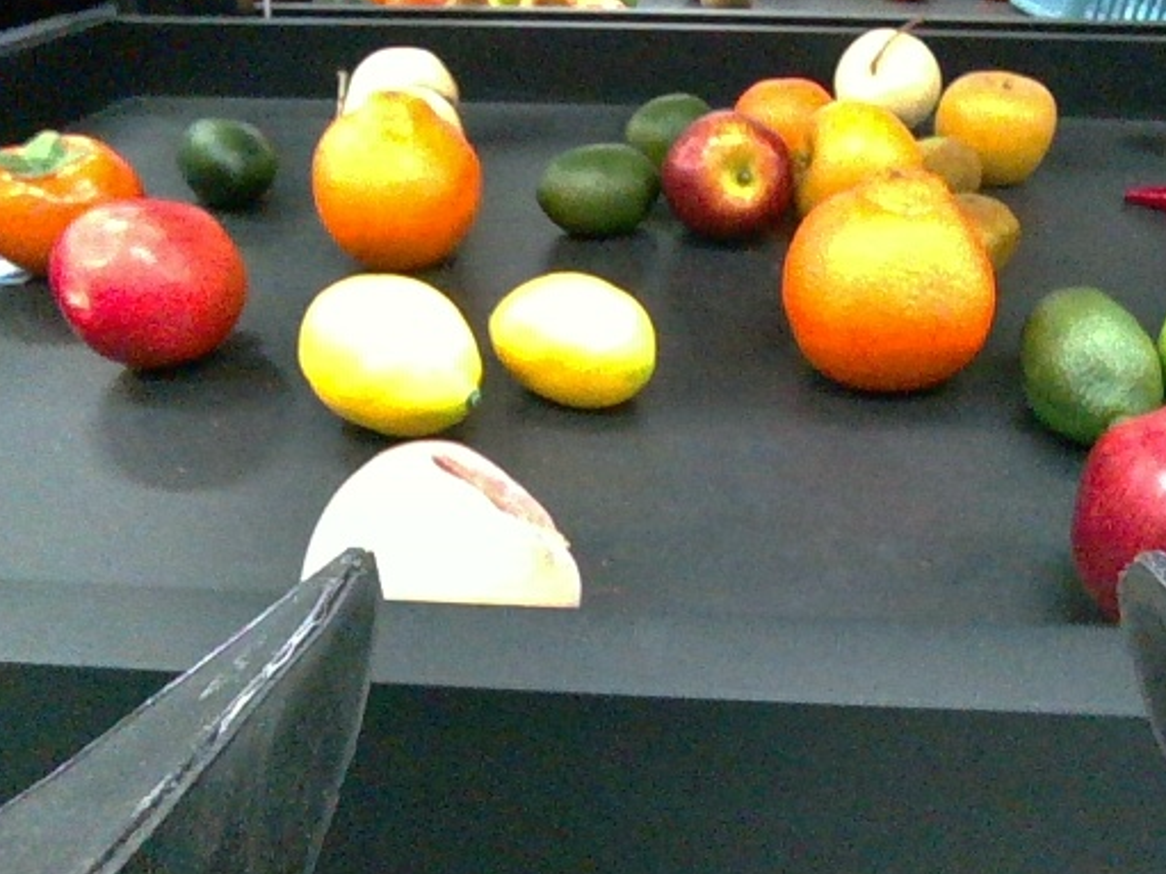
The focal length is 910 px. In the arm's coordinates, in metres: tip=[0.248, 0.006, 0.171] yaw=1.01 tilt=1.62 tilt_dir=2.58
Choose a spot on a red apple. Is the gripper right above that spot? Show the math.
Red apple: at (151, 279)
Going straight down, the gripper lands: below the picture
Gap right in the picture ≈ -0.251 m
Gap up in the picture ≈ 0.315 m
Picture right, in the arm's axes = (cos(yaw), sin(yaw)) = (cos(1.01), sin(1.01)) = (0.532, 0.847)
Picture up, in the arm's axes = (-sin(yaw), cos(yaw)) = (-0.847, 0.532)
Move = gap right × picture right + gap up × picture up = -0.251 × (0.532, 0.847) + 0.315 × (-0.847, 0.532) = (-0.400, -0.045) m
Goal = tip + move = (0.248, 0.006) + (-0.400, -0.045) = (-0.152, -0.039) m
Distance to move = √((-0.400)² + (-0.045)²) = 0.403 m
Lined up (within 0.02 m)? 0.403 ≥ 0.02, so no
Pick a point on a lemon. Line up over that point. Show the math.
Lemon: at (391, 350)
Going straight down, the gripper lands: below the picture
Gap right in the picture ≈ -0.127 m
Gap up in the picture ≈ 0.264 m
Picture right, in the arm's axes = (cos(yaw), sin(yaw)) = (cos(1.01), sin(1.01)) = (0.532, 0.847)
Picture up, in the arm's axes = (-sin(yaw), cos(yaw)) = (-0.847, 0.532)
Move = gap right × picture right + gap up × picture up = -0.127 × (0.532, 0.847) + 0.264 × (-0.847, 0.532) = (-0.291, 0.033) m
Goal = tip + move = (0.248, 0.006) + (-0.291, 0.033) = (-0.043, 0.039) m
Distance to move = √((-0.291)² + 0.033²) = 0.293 m
Lined up already (within 0.02 m)? 0.293 ≥ 0.02, so no
